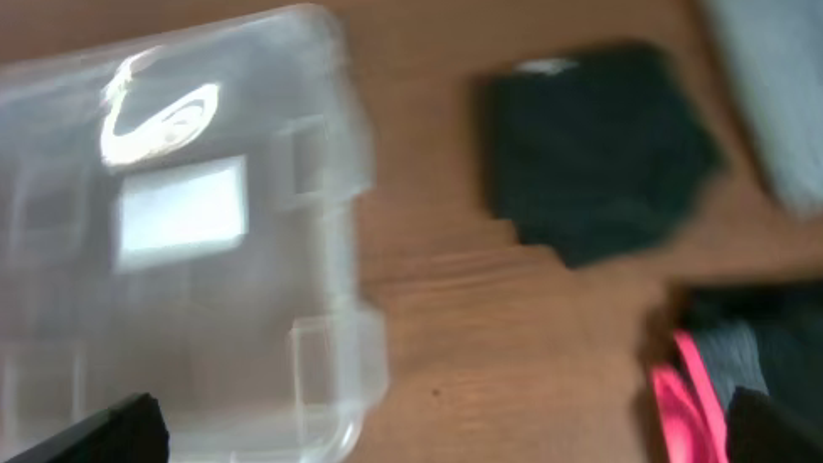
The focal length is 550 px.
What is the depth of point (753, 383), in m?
0.341
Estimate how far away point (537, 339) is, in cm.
41.0
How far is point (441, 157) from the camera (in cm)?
45.3
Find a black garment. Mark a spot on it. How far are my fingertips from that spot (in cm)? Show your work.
Where the fingertips would meet: pixel (424, 426), depth ≈ 9.5 cm
Black garment: pixel (601, 149), depth ≈ 39.4 cm
Ahead = object depth − fingertip depth = 39.4 − 9.5 = 29.9 cm
Right of the fingertips ≈ 12.7 cm
Down from the fingertips ≈ -9.0 cm
Straight-line distance = √(ahead² + right² + down²) = √(29.9² + 12.7² + (-9.0)²) = 33.7 cm
